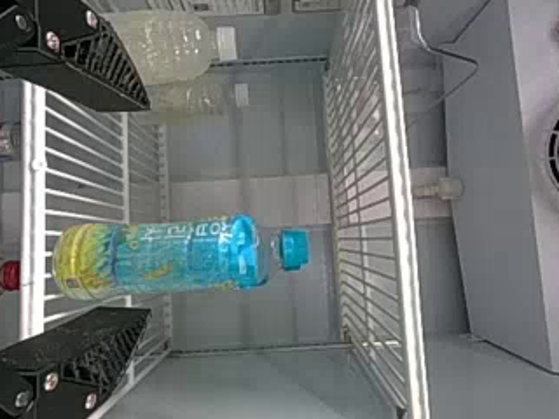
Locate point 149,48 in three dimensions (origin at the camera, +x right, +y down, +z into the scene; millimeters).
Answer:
(-117, -145, 340)

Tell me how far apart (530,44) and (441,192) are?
0.225 metres

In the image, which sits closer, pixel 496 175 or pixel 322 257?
pixel 496 175

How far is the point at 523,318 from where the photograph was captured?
0.458 m

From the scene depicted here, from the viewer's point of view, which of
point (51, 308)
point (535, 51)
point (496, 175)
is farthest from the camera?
point (51, 308)

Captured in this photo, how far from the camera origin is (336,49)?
536mm

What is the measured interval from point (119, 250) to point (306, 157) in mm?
403

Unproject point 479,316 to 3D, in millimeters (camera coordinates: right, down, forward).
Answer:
(297, 159, 557)

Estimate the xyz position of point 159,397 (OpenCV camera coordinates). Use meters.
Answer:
(-0.134, 0.211, 0.426)

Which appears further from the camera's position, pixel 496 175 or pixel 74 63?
pixel 496 175

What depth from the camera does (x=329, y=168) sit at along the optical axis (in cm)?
63.2

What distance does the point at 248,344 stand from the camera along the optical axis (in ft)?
2.042

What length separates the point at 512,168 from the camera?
460mm

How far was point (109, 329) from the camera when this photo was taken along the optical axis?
153mm

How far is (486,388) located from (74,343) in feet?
1.339

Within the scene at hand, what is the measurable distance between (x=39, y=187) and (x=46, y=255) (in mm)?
53

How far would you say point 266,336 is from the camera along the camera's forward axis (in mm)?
625

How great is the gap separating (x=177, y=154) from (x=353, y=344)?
414mm

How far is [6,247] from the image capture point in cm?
61.4

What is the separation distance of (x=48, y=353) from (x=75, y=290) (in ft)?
0.674

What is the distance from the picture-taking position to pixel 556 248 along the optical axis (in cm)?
41.7

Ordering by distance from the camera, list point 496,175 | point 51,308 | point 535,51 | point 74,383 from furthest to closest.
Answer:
1. point 51,308
2. point 496,175
3. point 535,51
4. point 74,383
